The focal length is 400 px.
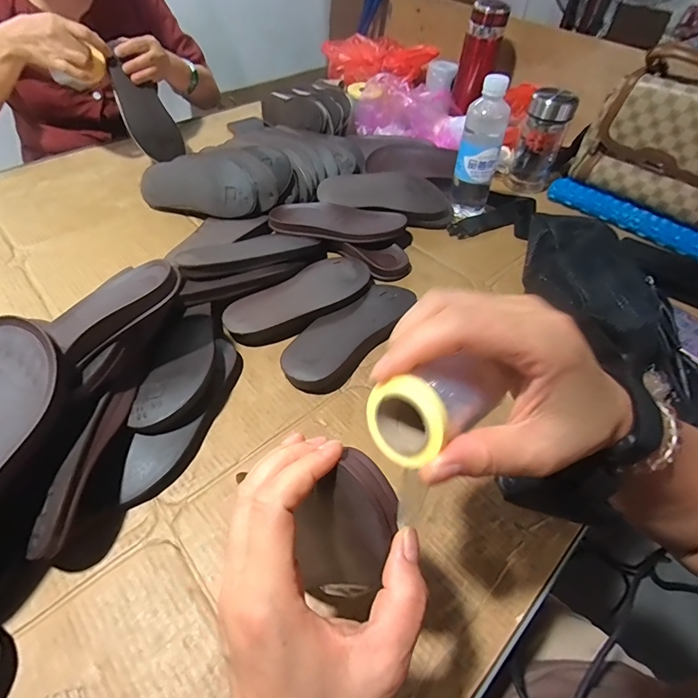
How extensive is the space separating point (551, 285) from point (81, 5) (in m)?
1.017

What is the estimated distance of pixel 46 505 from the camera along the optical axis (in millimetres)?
317

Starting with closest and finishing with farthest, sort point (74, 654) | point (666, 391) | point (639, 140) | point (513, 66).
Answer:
point (74, 654) < point (666, 391) < point (639, 140) < point (513, 66)

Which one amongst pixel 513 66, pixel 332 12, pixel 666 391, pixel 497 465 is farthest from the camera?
pixel 332 12

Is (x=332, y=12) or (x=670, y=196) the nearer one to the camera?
(x=670, y=196)

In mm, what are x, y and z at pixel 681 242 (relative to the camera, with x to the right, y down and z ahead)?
(523, -169, 635)

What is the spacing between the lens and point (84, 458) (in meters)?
0.339

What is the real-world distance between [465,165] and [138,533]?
64.2 cm

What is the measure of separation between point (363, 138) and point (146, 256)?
449mm

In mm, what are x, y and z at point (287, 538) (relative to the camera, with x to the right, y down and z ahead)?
(-26, 81, 175)

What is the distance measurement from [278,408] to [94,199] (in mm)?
545

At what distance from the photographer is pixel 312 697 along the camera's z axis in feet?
0.549

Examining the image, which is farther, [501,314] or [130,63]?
[130,63]

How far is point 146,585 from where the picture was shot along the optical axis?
0.327 m

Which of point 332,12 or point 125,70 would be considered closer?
point 125,70

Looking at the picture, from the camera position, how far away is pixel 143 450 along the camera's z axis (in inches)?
14.93

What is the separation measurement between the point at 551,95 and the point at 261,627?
2.684 feet

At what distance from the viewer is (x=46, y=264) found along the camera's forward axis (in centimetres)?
57.7

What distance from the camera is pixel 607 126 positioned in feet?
2.176

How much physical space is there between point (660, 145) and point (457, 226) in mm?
329

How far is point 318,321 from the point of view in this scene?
500mm

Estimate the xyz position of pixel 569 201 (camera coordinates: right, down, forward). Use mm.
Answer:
(396, -266, 723)

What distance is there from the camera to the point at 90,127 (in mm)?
867
